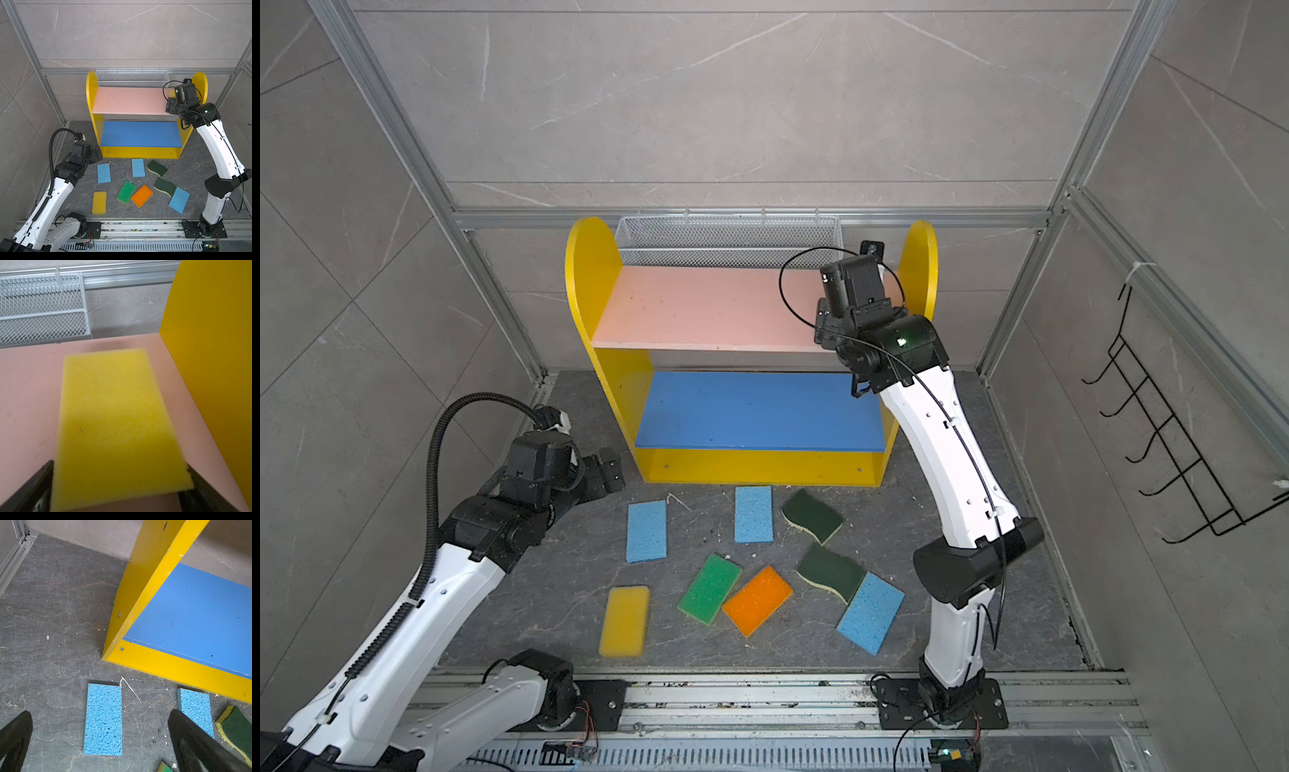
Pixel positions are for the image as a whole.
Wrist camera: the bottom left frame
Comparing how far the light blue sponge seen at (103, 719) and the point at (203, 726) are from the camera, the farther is the point at (203, 726).
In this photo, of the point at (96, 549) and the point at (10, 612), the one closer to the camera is the point at (10, 612).
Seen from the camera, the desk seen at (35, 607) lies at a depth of 33.0 cm.
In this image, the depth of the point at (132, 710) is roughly 33.3 cm.
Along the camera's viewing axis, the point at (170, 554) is 10.3 cm out.
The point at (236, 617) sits 31.4 cm from the camera.
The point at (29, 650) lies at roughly 29.4 cm from the camera.
